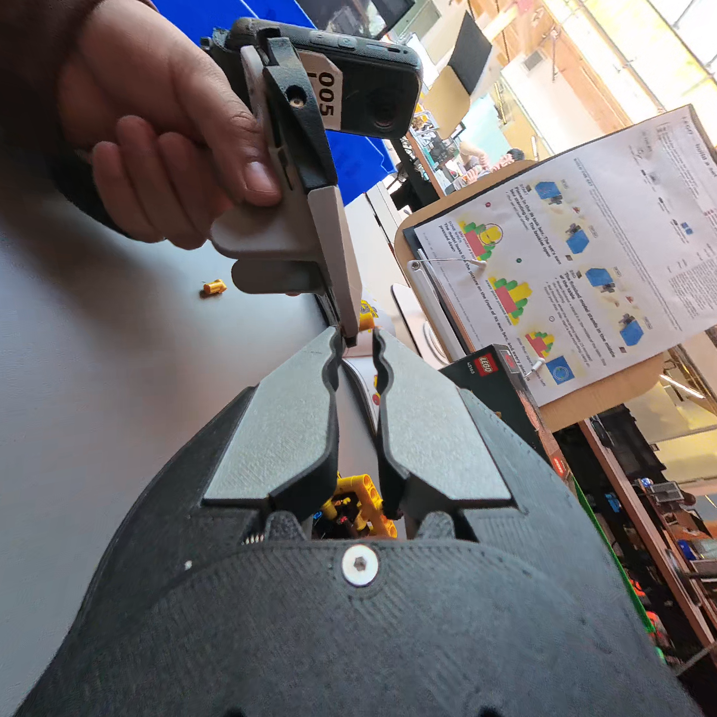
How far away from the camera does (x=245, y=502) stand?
0.063 metres

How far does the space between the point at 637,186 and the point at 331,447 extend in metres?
0.561

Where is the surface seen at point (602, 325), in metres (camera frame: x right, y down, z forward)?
(0.306, -0.041, 0.377)

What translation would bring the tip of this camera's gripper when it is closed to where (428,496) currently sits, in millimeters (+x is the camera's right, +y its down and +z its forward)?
(16, 44, -87)

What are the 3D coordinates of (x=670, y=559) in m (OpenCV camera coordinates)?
(1.592, 1.026, 1.535)

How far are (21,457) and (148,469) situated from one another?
0.045 metres

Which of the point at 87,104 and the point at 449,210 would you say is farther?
the point at 449,210

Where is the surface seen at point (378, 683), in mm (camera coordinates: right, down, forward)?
(3, 42, 38)

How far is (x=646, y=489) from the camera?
14.232 ft

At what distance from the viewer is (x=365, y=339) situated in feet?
1.084

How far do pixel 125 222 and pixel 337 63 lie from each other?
0.145 m

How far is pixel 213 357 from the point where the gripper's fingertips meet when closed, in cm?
10.9

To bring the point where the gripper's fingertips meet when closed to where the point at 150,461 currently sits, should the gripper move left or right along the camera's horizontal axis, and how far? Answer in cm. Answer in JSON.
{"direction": "left", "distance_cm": 10.3}

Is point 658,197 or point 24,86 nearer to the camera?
point 24,86

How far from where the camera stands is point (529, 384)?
0.383 m

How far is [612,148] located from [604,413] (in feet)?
7.316

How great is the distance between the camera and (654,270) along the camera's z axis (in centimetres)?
38.3

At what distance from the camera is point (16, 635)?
0.331 feet

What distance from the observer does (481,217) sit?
406mm

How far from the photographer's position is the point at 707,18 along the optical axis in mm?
3519

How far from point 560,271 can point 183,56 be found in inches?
16.69

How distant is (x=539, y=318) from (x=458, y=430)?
37.7 centimetres

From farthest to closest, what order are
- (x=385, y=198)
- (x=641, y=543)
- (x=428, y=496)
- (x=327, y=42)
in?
(x=641, y=543) → (x=385, y=198) → (x=327, y=42) → (x=428, y=496)

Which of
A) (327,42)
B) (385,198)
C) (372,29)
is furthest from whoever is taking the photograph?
(372,29)

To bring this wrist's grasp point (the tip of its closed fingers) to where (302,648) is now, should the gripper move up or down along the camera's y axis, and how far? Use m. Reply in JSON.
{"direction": "down", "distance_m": 0.054}

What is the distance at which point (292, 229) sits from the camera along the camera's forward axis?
0.135 metres
